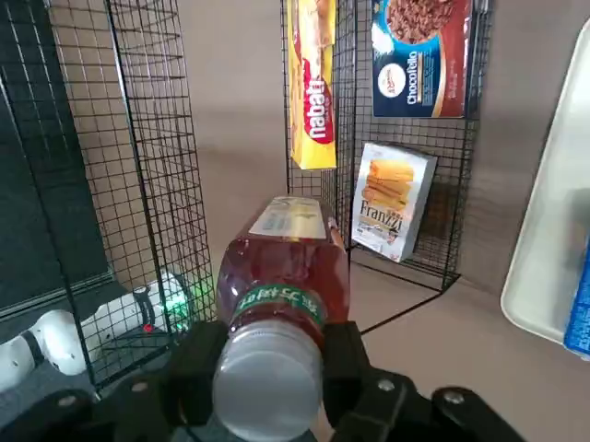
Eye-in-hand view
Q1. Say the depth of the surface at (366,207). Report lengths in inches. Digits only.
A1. 21.1

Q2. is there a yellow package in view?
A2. yes, there's a yellow package near the top.

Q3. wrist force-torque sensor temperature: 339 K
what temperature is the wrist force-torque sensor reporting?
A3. it's reporting 339 K.

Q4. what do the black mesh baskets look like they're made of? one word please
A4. metal

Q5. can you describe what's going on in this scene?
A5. a black gripper is holding a bottle of reddish-brown liquid with a pale cap over a beige surface. black wire baskets sit around it, one with a few packaged foods in it, and there's a pale tray off to the right. part of a white robot arm shows through the mesh on the left.

